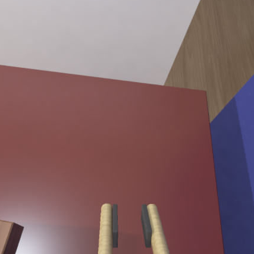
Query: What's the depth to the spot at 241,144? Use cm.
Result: Roughly 36.5 cm.
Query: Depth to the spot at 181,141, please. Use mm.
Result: Somewhere near 328 mm.
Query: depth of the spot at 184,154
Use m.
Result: Depth: 0.320 m.
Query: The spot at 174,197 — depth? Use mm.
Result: 292 mm.
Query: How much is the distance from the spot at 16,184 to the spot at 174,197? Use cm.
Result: Around 18.1 cm, point to point.
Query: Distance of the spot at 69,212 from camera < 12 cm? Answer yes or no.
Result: no
